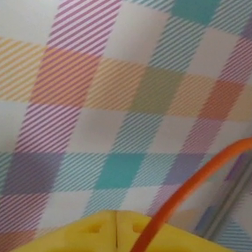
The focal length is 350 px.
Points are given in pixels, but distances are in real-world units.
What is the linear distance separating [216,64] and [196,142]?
183mm

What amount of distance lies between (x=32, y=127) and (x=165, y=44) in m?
0.244

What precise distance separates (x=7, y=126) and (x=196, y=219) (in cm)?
63.1

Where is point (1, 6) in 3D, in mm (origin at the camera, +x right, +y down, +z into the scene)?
(-146, -140, 390)

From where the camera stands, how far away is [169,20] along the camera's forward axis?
52.5 centimetres

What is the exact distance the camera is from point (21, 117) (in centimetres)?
49.2

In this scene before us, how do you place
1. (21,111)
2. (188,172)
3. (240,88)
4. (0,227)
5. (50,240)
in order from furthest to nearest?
1. (188,172)
2. (240,88)
3. (0,227)
4. (21,111)
5. (50,240)

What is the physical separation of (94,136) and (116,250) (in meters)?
0.516

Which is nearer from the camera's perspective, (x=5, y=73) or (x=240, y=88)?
(x=5, y=73)

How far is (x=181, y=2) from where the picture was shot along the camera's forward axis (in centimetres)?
51.6

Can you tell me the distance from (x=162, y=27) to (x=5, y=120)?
271 millimetres

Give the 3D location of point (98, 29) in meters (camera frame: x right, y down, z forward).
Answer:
(-0.039, -0.134, 0.471)

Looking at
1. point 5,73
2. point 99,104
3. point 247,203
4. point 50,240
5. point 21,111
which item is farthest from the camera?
point 247,203

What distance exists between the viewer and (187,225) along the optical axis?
3.082ft

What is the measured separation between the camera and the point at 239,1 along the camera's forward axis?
0.574 metres

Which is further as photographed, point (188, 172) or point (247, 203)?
point (247, 203)

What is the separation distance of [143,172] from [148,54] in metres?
0.268

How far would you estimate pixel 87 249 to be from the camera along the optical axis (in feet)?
0.238

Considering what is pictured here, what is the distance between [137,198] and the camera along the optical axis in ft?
2.471

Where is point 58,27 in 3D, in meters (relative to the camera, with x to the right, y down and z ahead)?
(-0.088, -0.129, 0.442)

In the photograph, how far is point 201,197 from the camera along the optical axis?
2.928 ft

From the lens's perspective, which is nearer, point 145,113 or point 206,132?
point 145,113

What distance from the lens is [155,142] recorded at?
0.675 m
